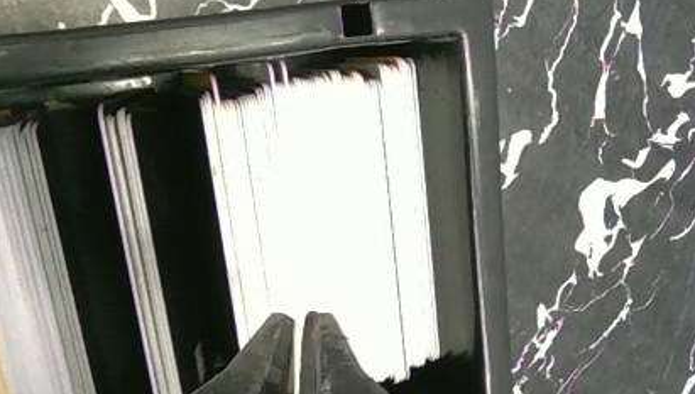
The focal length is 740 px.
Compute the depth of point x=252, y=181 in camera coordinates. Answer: 0.171 meters
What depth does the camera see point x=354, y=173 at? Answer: 0.179 meters
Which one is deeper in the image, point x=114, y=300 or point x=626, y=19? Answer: Point x=626, y=19
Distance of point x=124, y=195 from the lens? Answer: 0.166 meters
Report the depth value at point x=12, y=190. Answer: 0.165 meters
